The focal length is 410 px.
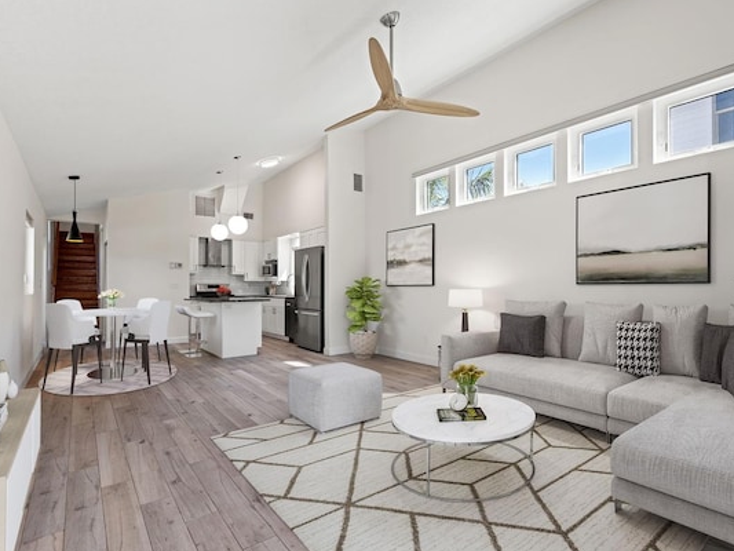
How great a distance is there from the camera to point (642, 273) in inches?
148

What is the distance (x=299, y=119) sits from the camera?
526 cm

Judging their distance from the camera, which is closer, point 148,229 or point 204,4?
point 204,4

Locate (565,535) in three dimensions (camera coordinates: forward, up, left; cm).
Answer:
(196, -120, -91)

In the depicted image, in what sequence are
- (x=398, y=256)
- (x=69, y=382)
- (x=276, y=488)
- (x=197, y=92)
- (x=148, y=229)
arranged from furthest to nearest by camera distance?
(x=148, y=229) → (x=398, y=256) → (x=69, y=382) → (x=197, y=92) → (x=276, y=488)

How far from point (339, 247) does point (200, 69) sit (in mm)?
3776

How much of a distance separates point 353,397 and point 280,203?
659 cm

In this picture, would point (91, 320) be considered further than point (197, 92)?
Yes

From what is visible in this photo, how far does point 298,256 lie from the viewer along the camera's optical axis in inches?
294

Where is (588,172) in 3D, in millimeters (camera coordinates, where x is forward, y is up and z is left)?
(4269, 1024, -2202)

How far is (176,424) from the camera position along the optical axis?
334 centimetres

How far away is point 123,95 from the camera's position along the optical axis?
3237mm

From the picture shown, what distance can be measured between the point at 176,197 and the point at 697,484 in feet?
28.3

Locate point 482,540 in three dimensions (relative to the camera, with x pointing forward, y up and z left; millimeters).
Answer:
(1900, -1208, -522)

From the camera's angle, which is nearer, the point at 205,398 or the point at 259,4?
the point at 259,4

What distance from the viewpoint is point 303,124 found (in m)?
5.58

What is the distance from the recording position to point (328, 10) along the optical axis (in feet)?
10.1

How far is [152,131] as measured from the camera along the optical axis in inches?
164

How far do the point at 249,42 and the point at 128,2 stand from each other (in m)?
0.95

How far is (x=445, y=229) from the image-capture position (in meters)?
5.59

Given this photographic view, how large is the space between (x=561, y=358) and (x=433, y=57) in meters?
3.40

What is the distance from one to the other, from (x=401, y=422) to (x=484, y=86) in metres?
4.33

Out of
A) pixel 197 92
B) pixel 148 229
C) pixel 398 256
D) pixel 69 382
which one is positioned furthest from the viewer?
pixel 148 229
